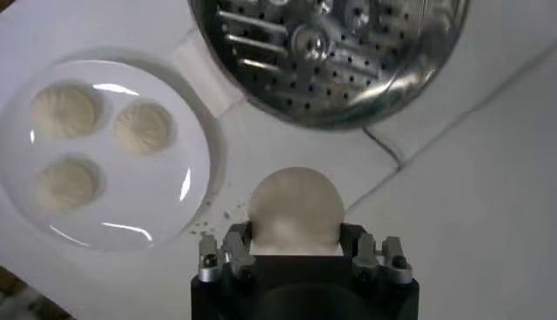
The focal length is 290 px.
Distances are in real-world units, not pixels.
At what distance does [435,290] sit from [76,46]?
0.888 metres

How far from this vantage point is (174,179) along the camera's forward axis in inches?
20.10

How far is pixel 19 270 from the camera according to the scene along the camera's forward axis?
510 mm

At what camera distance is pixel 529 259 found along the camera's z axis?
2.362 feet

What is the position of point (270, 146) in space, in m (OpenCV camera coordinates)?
(-0.021, -0.027, 0.530)

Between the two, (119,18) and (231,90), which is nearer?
(231,90)

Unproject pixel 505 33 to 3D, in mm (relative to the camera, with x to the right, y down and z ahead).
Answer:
(440, -252, 557)

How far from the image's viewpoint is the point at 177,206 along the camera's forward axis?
20.52 inches

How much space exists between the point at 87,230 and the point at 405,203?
0.621 metres

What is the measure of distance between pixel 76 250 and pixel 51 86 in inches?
11.54

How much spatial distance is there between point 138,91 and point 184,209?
216 millimetres

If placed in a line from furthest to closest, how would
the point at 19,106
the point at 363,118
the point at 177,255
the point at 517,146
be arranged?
1. the point at 517,146
2. the point at 177,255
3. the point at 19,106
4. the point at 363,118

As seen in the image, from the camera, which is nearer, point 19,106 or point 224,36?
point 224,36

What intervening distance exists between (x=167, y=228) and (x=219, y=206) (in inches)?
4.03

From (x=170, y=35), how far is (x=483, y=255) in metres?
0.826

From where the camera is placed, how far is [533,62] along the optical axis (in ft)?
1.920

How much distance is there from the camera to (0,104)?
425 mm

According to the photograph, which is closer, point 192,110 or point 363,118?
point 363,118

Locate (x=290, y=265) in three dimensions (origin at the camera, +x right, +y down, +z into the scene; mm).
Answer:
(5, 59, 160)

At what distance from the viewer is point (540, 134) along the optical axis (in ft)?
2.067

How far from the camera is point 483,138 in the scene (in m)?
0.606

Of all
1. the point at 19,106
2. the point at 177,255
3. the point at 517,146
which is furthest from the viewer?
the point at 517,146

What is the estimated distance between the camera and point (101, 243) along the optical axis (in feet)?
1.677
